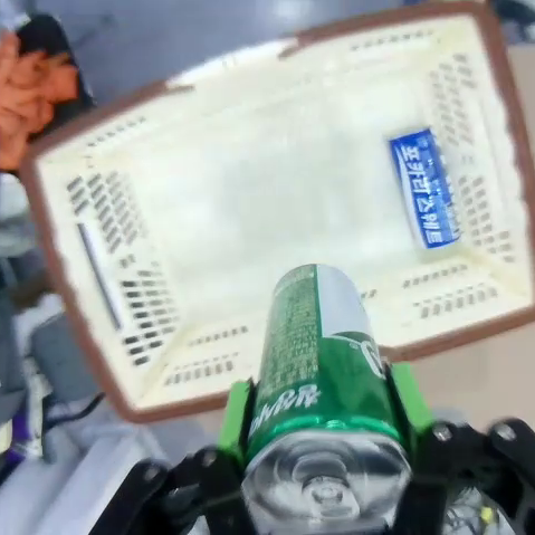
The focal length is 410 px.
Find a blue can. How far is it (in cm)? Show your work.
Pixel: (428, 191)
Edge pixels: (409, 133), (442, 247)
Span in the image = √((442 − 409)² + (247 − 133)²) = 119 px
Real span ≈ 12.9 cm
Distance = focal length × real span / span in the image = 410 × 12.9 / 119 = 44.4 cm
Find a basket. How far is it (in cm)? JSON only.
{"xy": [98, 251], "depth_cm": 34.9}
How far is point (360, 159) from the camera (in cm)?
45.5
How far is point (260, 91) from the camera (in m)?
0.36
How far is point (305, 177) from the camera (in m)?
0.46
